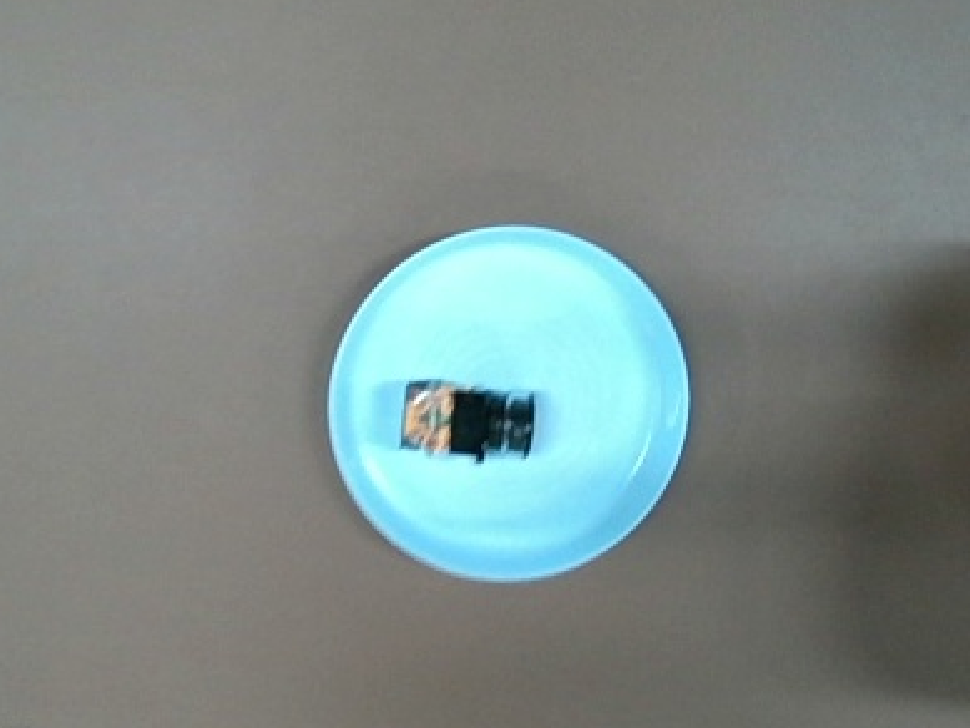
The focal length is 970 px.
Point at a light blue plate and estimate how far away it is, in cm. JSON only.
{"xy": [497, 310], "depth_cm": 50.7}
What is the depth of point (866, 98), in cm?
49.0
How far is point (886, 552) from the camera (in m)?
0.531
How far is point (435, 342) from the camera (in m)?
0.510
